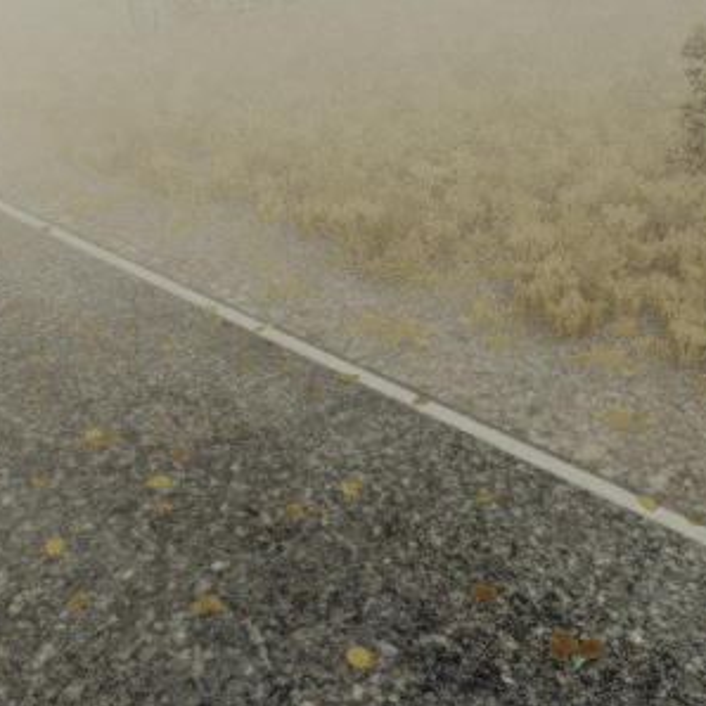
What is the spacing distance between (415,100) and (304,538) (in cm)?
1057

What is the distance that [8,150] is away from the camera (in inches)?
498

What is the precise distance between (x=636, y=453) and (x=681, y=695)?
2117 millimetres

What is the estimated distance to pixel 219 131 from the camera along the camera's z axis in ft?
42.6

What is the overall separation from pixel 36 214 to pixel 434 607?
8.11 meters

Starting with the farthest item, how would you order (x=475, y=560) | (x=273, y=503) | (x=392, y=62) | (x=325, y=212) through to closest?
1. (x=392, y=62)
2. (x=325, y=212)
3. (x=273, y=503)
4. (x=475, y=560)

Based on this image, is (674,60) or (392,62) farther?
(392,62)

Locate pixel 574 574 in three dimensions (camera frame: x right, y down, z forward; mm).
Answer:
(1335, 1319, 4485)

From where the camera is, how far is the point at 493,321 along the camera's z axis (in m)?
7.21

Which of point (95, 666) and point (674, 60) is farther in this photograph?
point (674, 60)

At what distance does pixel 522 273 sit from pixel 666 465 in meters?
3.14

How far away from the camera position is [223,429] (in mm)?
5808

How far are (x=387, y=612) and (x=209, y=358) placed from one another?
3141 millimetres

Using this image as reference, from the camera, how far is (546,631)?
4.16 metres

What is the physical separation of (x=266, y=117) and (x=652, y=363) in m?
8.58

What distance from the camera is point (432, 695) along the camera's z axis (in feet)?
12.7

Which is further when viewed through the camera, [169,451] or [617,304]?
[617,304]

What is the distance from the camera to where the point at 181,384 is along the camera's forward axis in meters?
6.38

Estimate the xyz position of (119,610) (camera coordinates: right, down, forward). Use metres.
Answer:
(-1.31, 1.46, 4.45)

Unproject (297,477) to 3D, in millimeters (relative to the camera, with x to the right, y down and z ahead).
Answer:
(-371, 860, 5338)

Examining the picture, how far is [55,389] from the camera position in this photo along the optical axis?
639 centimetres

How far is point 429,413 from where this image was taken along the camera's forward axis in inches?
234

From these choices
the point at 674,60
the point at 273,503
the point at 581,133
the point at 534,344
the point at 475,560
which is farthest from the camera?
the point at 674,60
